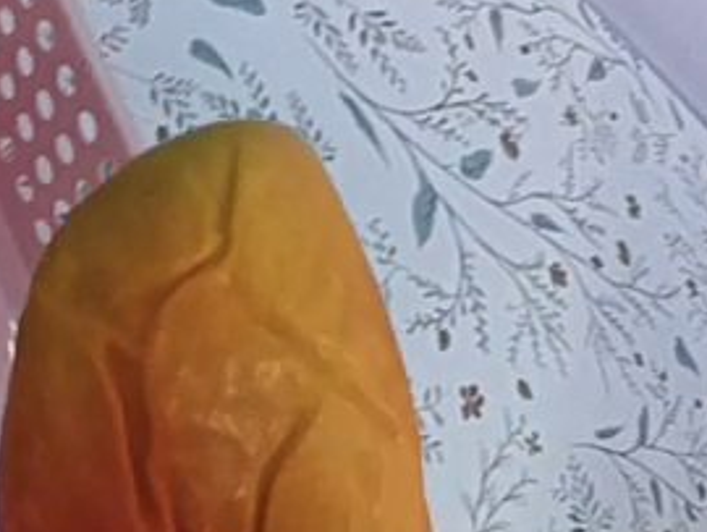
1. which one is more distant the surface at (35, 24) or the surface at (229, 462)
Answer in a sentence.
Measured from the camera, the farther of the surface at (35, 24) and the surface at (229, 462) is the surface at (35, 24).
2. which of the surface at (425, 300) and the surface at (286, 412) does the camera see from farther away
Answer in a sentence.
Checking the surface at (425, 300) against the surface at (286, 412), the farther from the camera turns out to be the surface at (425, 300).
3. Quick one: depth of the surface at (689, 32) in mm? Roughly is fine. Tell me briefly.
The depth of the surface at (689, 32) is 627 millimetres.
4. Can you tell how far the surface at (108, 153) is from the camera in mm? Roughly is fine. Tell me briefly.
The depth of the surface at (108, 153) is 233 millimetres.
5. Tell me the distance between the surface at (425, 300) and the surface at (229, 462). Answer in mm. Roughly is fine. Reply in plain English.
Straight-line distance, the surface at (425, 300) to the surface at (229, 462): 322 millimetres.
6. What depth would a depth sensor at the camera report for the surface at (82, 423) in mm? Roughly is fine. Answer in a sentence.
Measured from the camera, the surface at (82, 423) is 85 millimetres away.
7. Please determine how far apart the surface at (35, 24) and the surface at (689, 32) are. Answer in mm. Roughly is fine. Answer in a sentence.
Between the surface at (35, 24) and the surface at (689, 32), the distance is 532 millimetres.
